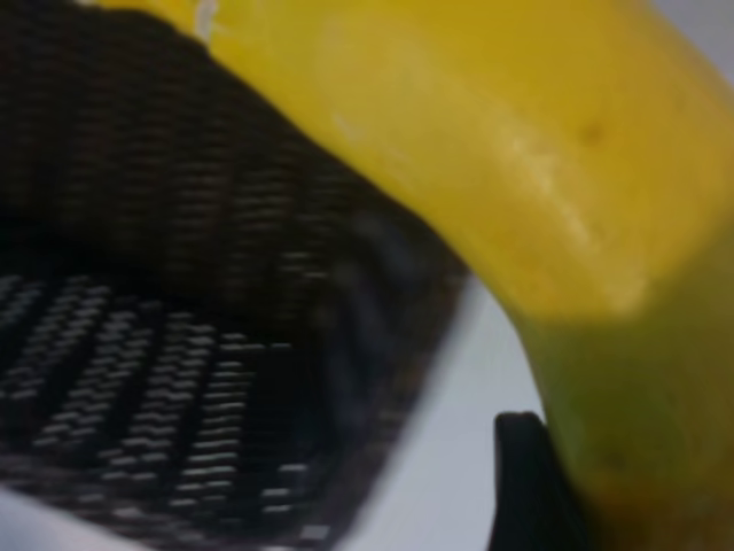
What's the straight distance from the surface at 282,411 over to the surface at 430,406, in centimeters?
It comes to 7.6 cm.

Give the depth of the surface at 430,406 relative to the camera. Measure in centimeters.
The surface at 430,406 sits about 30.0 cm away.

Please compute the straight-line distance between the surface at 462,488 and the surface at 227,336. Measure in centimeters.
About 14.6 cm.

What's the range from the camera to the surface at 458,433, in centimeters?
I'd say 30.3 cm.

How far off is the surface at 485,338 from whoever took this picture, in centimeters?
It's roughly 29.6 cm from the lens.

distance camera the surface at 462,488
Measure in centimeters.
About 31.1 cm.

